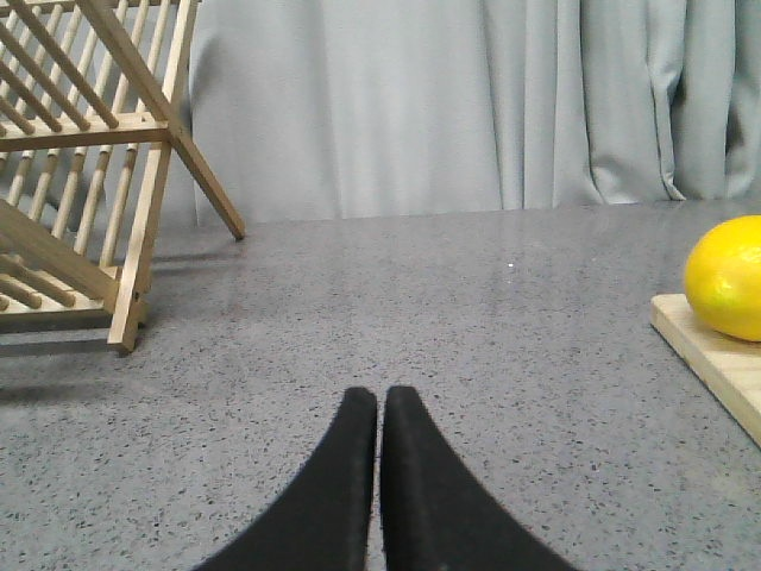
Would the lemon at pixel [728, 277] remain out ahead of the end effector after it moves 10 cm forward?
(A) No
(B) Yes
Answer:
(B)
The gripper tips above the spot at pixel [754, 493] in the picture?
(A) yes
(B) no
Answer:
(A)
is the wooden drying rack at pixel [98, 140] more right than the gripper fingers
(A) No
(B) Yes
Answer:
(A)
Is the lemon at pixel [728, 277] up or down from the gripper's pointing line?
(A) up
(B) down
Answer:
(B)
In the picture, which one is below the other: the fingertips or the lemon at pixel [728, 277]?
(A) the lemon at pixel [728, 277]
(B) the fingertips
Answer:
(B)
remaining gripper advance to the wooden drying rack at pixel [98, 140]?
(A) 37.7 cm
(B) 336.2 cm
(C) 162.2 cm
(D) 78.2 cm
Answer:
(A)
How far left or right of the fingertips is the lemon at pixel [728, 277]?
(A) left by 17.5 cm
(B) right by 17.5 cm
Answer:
(B)
